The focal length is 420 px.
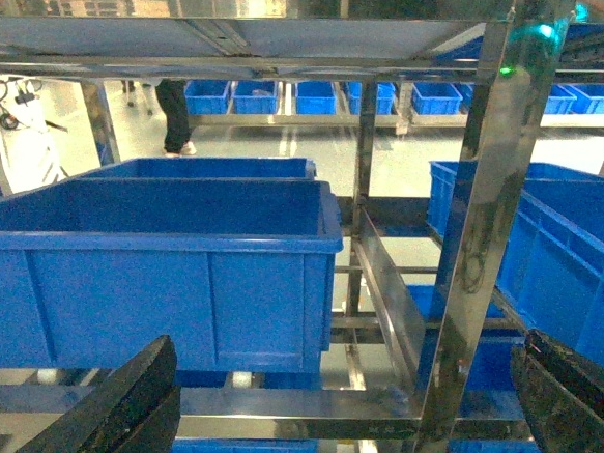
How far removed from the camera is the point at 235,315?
0.46 meters

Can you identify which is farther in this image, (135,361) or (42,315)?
(42,315)

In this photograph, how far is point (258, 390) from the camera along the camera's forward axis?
457 mm

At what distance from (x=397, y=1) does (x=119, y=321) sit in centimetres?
41.1

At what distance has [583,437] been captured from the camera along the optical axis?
7.6 cm

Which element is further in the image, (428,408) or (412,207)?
(412,207)

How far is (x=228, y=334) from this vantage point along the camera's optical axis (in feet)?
1.53

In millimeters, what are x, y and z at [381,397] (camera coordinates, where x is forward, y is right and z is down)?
(445, 87, 186)

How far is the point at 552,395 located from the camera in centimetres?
8.4

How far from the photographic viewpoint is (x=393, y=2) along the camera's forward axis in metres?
0.25

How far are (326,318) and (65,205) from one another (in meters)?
0.53

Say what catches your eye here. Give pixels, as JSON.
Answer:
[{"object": "person", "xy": [176, 111]}]

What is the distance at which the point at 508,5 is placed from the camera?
0.25m

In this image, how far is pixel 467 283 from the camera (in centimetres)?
34.1

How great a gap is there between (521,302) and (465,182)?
0.34 m

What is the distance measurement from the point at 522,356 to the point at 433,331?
11.90 inches

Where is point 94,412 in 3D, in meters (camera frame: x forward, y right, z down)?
(0.072, -0.036, 0.032)

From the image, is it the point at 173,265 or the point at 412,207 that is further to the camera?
the point at 412,207
